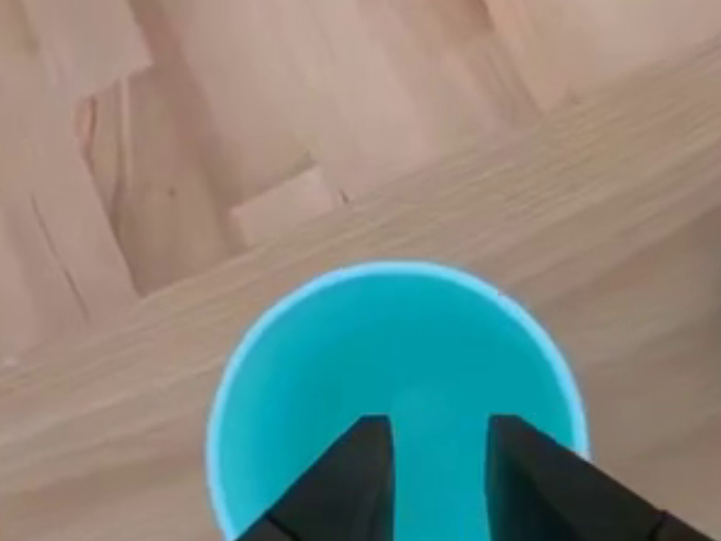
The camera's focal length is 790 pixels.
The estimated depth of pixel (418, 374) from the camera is 253 mm.
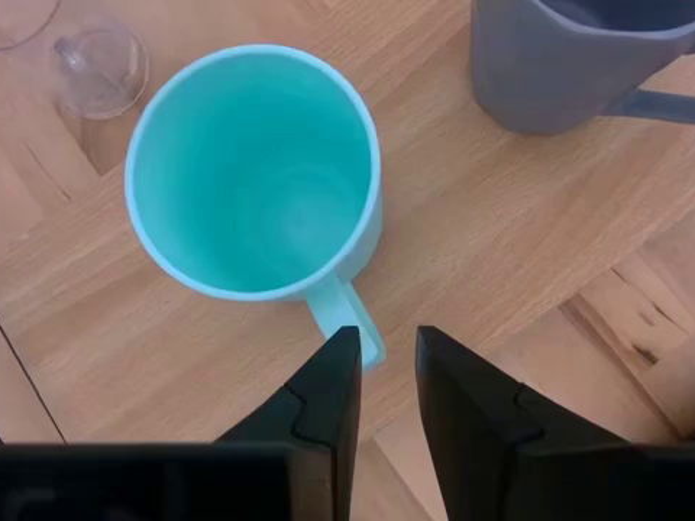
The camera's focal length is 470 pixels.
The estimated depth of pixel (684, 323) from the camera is 257 mm.
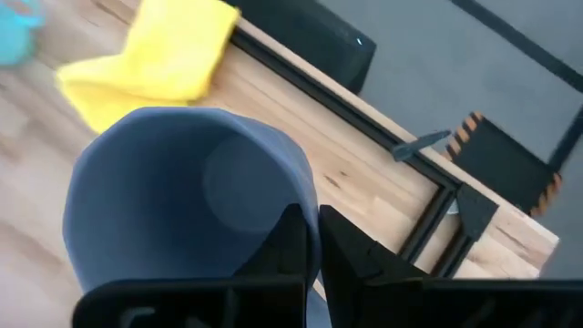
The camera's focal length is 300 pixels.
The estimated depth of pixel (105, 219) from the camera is 111 mm.
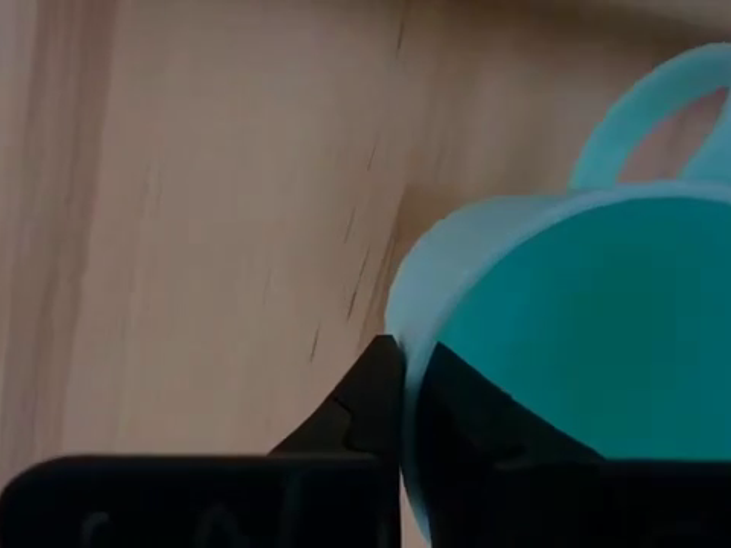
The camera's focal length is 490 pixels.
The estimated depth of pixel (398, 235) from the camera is 190 mm.
